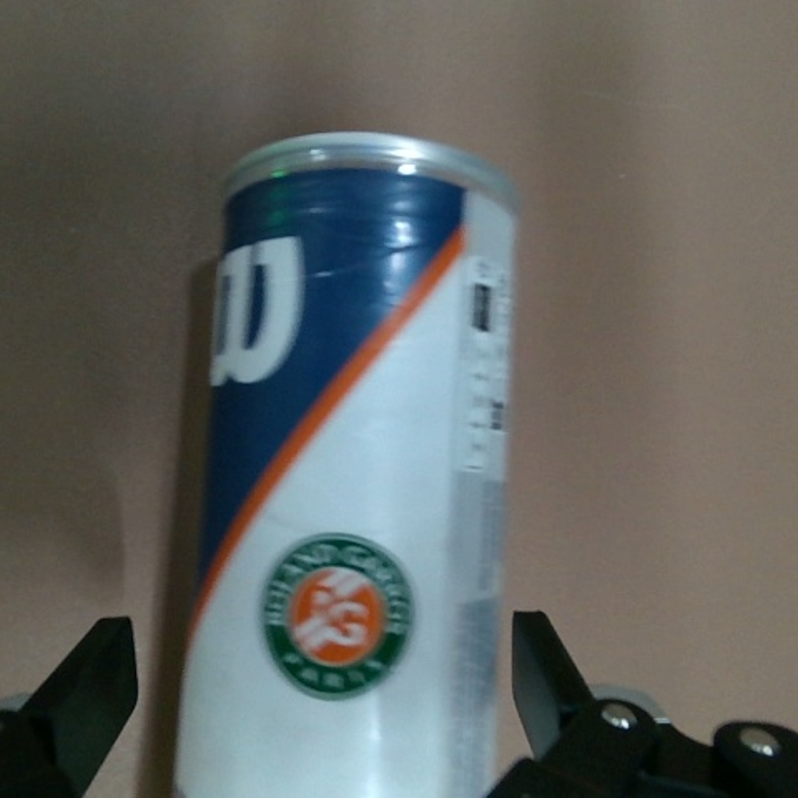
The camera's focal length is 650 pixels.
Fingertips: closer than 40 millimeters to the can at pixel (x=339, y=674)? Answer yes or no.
Yes.
